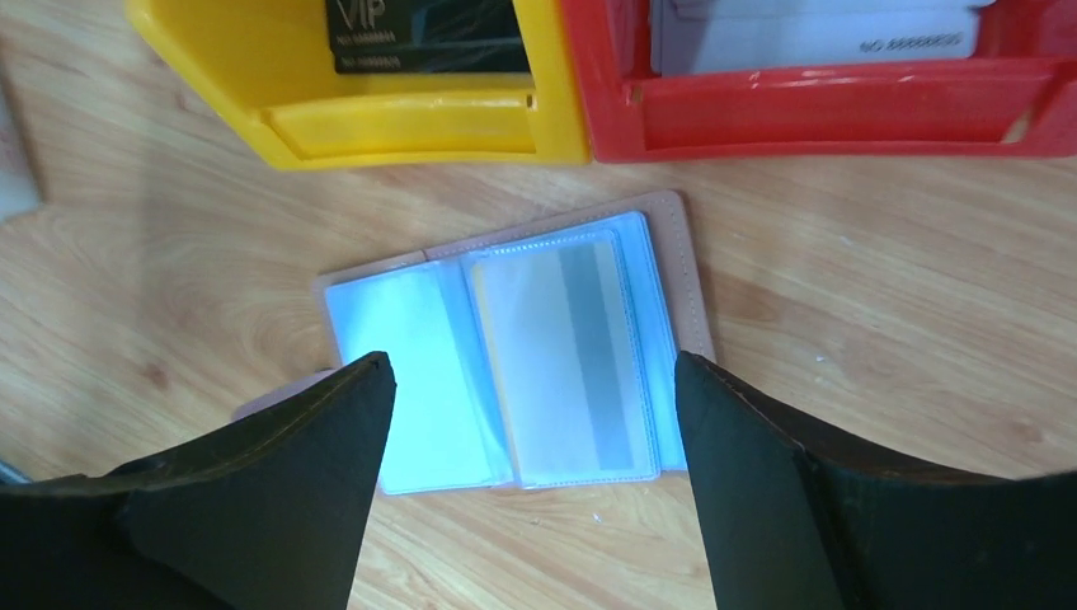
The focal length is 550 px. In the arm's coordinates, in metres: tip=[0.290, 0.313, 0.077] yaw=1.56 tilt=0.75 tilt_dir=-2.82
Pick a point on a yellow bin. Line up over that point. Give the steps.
Yellow bin: pixel (319, 120)
Where the gripper would land: (562, 325)
Gap right in the image ≈ -0.071 m
Gap up in the image ≈ 0.072 m
Image right, in the arm's axes = (cos(yaw), sin(yaw)) = (cos(1.56), sin(1.56)) = (0.011, 1.000)
Image up, in the arm's axes = (-sin(yaw), cos(yaw)) = (-1.000, 0.011)
Move = gap right * image right + gap up * image up = -0.071 * (0.011, 1.000) + 0.072 * (-1.000, 0.011) = (-0.073, -0.070) m
Goal = tip + move = (0.290, 0.313) + (-0.073, -0.070) = (0.217, 0.243) m
Distance to move = sqrt((-0.073)^2 + (-0.070)^2) = 0.101 m
Lined up before the move (within 0.02 m)? 0.101 >= 0.02, so no
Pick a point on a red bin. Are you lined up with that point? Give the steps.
Red bin: pixel (988, 104)
Where the gripper would land: (562, 325)
Gap right in the image ≈ 0.111 m
Gap up in the image ≈ 0.066 m
Image right, in the arm's axes = (cos(yaw), sin(yaw)) = (cos(1.56), sin(1.56)) = (0.011, 1.000)
Image up, in the arm's axes = (-sin(yaw), cos(yaw)) = (-1.000, 0.011)
Move = gap right * image right + gap up * image up = 0.111 * (0.011, 1.000) + 0.066 * (-1.000, 0.011) = (-0.065, 0.112) m
Goal = tip + move = (0.290, 0.313) + (-0.065, 0.112) = (0.225, 0.425) m
Distance to move = sqrt((-0.065)^2 + 0.112^2) = 0.129 m
Lined up (within 0.02 m)? 0.129 >= 0.02, so no
